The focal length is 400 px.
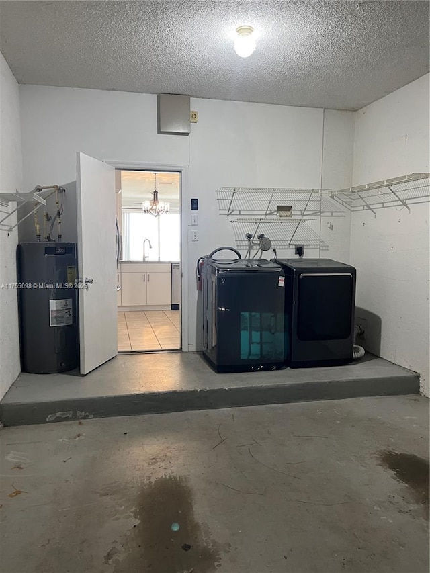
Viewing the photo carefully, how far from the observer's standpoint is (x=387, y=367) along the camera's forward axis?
3766mm

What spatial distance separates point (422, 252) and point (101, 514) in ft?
10.4

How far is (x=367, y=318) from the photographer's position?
429 cm

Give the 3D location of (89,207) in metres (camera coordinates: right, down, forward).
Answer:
(-1.09, -0.69, 3.46)

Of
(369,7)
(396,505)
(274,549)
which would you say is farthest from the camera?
(369,7)

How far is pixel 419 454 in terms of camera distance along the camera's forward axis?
8.43 feet

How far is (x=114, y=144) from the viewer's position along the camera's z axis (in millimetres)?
3969

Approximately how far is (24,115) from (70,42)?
1.11 metres

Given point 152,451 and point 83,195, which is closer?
point 152,451

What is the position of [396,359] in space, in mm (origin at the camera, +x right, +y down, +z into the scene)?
(1768, 708, 3877)

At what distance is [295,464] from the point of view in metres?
2.43

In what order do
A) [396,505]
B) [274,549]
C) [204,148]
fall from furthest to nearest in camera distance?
1. [204,148]
2. [396,505]
3. [274,549]

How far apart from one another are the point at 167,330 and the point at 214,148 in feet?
8.76

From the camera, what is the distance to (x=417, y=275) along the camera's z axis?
3.56 m

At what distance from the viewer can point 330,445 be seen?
266cm

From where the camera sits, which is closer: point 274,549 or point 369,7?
point 274,549

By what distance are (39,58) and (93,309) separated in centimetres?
209

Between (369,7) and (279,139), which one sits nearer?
(369,7)

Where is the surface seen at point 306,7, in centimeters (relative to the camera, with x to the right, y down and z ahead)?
(56, -171, 243)

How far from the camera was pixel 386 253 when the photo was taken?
398cm

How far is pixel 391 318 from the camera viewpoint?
391cm

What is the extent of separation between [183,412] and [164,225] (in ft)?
20.5

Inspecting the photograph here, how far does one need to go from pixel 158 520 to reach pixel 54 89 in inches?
148
